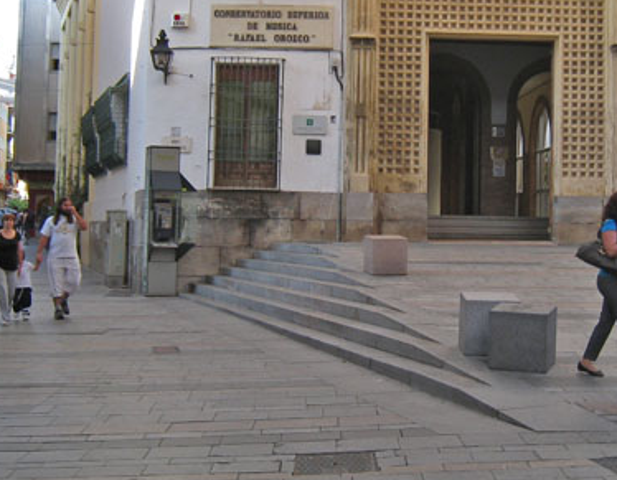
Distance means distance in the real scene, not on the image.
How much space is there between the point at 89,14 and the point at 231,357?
59.9 feet

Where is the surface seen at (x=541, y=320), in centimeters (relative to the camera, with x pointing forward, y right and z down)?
(756, 189, 65)

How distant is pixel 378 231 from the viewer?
1739cm

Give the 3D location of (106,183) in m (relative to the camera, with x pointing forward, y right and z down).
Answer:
(22.41, -4.67, -1.33)

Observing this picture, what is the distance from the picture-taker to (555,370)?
786cm

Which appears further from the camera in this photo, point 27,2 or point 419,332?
point 27,2

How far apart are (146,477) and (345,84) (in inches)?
497

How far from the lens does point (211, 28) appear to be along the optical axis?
17.5 meters

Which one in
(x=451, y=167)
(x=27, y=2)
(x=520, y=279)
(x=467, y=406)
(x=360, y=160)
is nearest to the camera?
(x=467, y=406)

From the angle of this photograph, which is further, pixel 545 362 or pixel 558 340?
pixel 558 340

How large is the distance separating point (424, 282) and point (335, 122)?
5.91 m

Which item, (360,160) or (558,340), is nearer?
(558,340)

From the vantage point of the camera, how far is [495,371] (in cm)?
768

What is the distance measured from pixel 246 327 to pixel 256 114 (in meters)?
6.12

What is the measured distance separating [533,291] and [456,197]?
13634 mm

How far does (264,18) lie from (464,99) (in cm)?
848

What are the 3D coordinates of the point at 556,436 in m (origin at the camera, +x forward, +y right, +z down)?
(6.07, 1.60, 1.26)

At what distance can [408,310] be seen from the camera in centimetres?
1021

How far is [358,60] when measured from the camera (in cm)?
1732

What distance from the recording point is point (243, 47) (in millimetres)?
17427

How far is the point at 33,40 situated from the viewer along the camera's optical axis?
50731 mm

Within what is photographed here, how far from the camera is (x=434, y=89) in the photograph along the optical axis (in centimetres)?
2572

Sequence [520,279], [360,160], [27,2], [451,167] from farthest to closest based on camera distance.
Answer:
[27,2]
[451,167]
[360,160]
[520,279]
